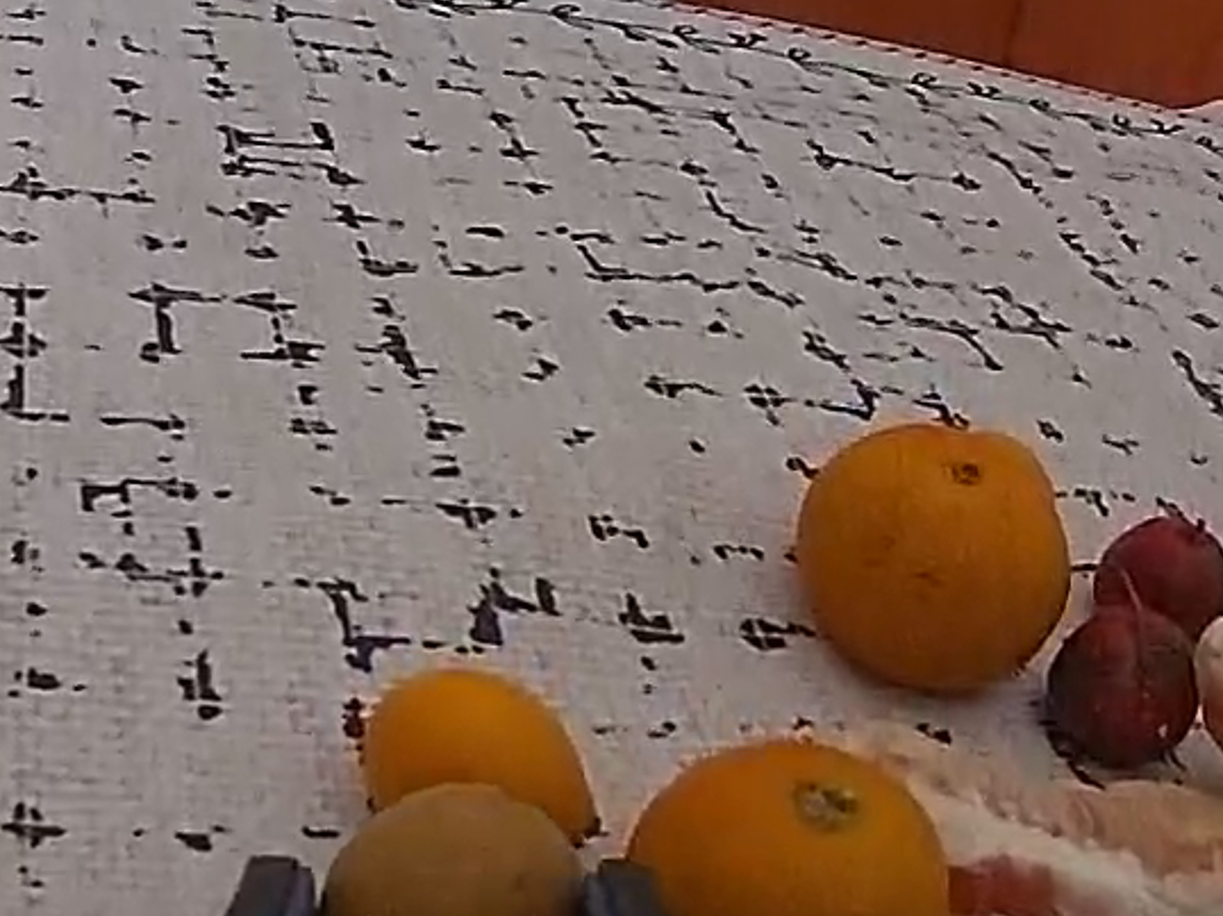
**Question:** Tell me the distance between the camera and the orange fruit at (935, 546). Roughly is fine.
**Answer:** 9 inches

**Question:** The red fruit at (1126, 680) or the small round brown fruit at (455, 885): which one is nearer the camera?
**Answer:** the small round brown fruit

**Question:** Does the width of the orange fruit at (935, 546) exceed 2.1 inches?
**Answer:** no

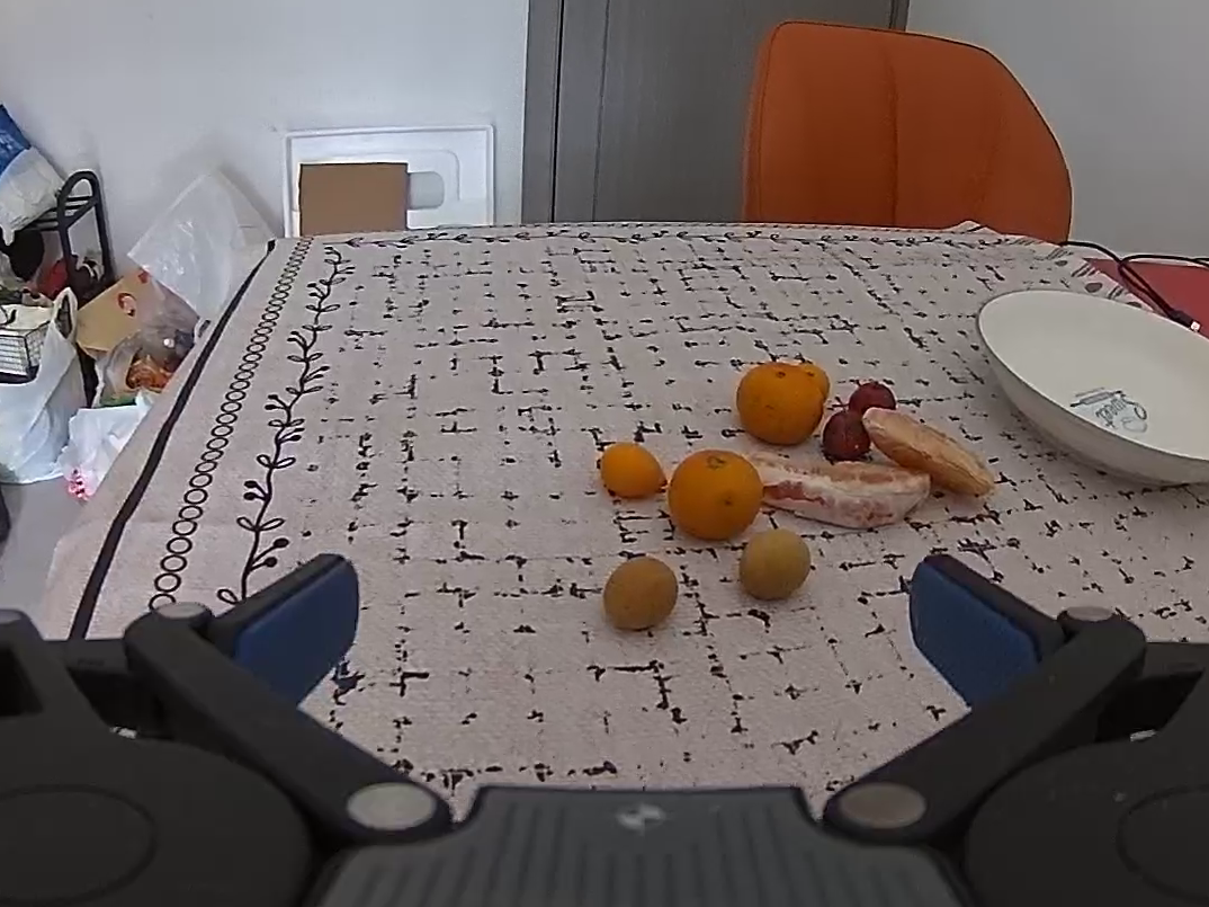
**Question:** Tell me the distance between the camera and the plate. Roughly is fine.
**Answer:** 19 inches

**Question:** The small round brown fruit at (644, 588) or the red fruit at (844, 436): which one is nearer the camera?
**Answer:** the small round brown fruit

